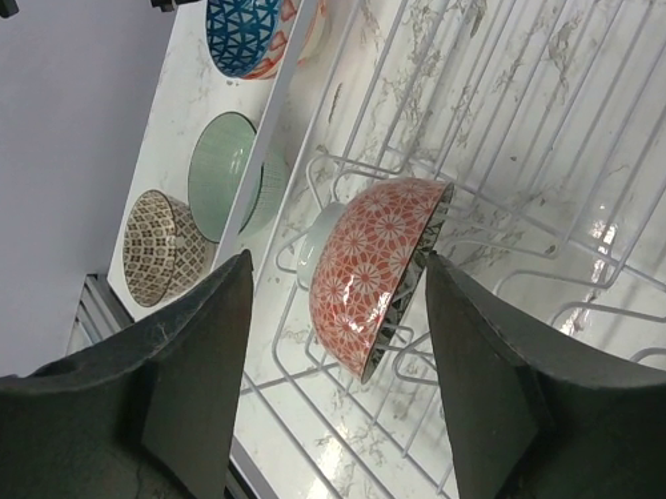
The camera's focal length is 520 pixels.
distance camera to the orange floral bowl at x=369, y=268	9.1 inches
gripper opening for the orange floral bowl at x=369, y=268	1.8 inches
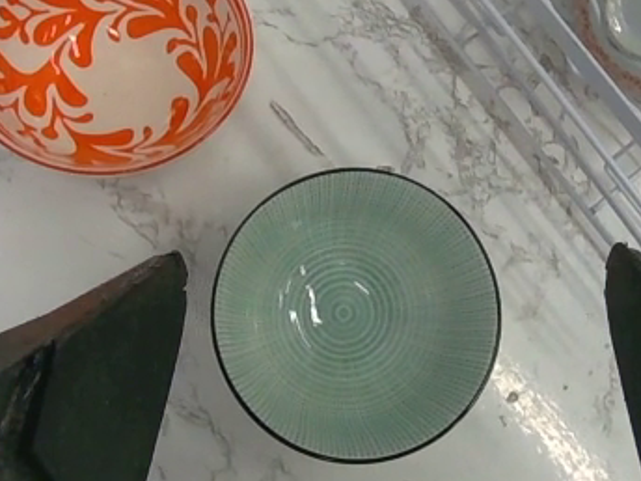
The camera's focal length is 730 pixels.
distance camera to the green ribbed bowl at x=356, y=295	12.9 inches
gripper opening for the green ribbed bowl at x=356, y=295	4.4 inches
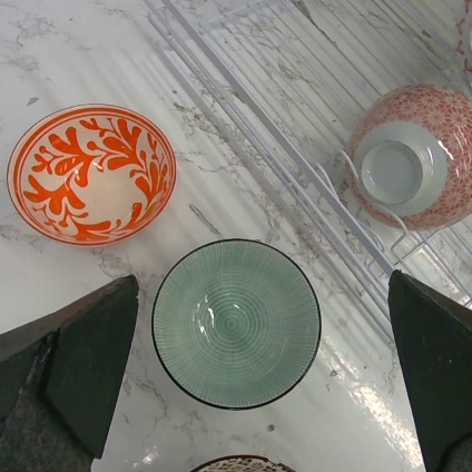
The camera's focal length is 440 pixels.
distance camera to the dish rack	18.2 inches
